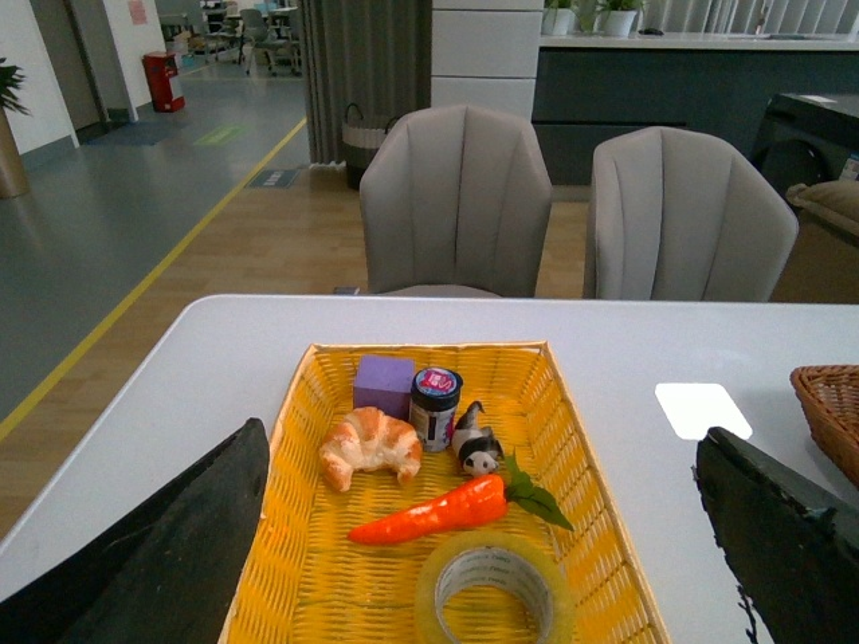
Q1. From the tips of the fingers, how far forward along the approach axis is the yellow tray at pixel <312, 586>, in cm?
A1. 18.3 cm

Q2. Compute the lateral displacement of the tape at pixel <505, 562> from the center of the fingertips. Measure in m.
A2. 0.050 m to the right

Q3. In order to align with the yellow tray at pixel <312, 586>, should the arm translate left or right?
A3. left

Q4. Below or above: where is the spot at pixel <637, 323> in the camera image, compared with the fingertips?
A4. above

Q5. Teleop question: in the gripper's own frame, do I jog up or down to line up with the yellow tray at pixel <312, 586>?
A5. down

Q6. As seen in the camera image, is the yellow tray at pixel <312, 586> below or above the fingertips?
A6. below

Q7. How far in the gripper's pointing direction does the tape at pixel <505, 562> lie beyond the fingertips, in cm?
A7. 18.5 cm

